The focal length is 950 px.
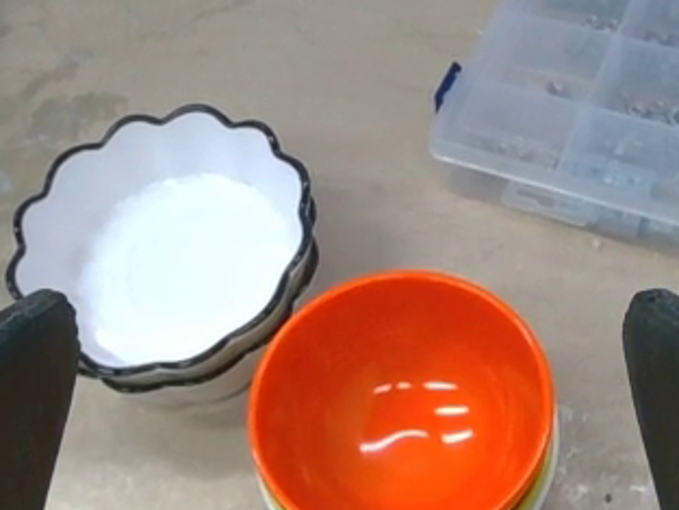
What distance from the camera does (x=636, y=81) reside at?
470mm

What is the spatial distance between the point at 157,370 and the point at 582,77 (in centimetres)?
25.6

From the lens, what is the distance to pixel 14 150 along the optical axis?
564 millimetres

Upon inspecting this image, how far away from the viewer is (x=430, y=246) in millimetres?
478

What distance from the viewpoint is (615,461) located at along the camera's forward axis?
403 mm

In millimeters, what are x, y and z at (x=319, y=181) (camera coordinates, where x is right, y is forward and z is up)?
(-10, 513, 41)

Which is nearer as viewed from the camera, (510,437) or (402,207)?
(510,437)

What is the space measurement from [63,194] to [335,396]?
0.575ft

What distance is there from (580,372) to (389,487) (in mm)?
116

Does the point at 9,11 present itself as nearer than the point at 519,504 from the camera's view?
No

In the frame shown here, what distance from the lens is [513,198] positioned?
47.1cm

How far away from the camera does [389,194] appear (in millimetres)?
502

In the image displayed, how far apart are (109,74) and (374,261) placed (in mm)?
227

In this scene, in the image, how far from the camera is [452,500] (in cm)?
34.9

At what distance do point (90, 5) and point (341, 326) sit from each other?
1.185 ft

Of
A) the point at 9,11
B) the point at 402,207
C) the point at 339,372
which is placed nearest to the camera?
the point at 339,372

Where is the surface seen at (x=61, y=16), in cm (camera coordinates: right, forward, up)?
(-18.5, 62.8, 16.0)

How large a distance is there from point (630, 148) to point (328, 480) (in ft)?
0.710

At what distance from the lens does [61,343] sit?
5.67 inches

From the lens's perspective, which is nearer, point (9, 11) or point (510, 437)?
point (510, 437)

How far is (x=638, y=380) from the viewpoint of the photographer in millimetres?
145

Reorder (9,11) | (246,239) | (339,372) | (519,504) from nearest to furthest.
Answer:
(519,504) → (339,372) → (246,239) → (9,11)

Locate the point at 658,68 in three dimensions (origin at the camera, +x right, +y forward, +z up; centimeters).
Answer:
(16.3, 47.2, 9.5)
